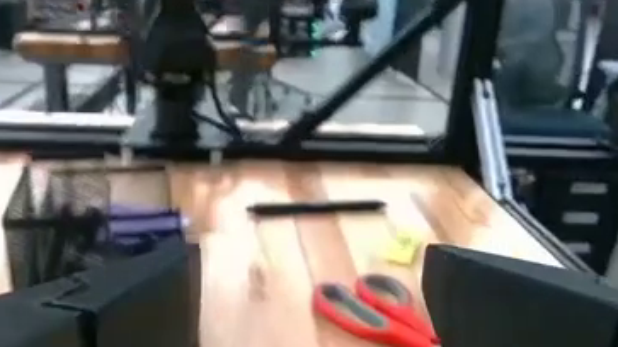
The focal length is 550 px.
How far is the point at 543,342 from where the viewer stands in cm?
7.8

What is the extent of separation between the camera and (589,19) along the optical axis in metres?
3.014

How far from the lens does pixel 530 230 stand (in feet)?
1.822

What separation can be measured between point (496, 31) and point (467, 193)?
0.651ft

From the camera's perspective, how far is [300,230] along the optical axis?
1.701 ft

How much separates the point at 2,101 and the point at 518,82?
10.621 feet

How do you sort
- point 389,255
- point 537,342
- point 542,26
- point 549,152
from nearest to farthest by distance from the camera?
1. point 537,342
2. point 389,255
3. point 549,152
4. point 542,26

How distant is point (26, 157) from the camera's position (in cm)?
64.5

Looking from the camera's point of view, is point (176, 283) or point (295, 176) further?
point (295, 176)

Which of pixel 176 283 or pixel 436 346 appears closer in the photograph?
pixel 176 283

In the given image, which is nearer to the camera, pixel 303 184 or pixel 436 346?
pixel 436 346

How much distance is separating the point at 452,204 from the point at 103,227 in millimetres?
395

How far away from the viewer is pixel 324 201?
1.928ft

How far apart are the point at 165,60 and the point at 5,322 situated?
2.039 ft

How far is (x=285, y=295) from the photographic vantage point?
0.415 metres

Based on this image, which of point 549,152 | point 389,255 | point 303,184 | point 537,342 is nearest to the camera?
point 537,342

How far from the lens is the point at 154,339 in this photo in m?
0.078

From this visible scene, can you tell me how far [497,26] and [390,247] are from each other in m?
0.331

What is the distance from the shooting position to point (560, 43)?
3.039m

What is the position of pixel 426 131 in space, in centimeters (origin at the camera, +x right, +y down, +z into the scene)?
(15.7, -5.6, 76.1)

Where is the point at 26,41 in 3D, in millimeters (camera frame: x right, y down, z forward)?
(-834, -389, 1568)

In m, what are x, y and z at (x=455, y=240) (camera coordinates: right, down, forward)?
(0.135, 0.063, 0.524)

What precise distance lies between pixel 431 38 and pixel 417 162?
0.158 m
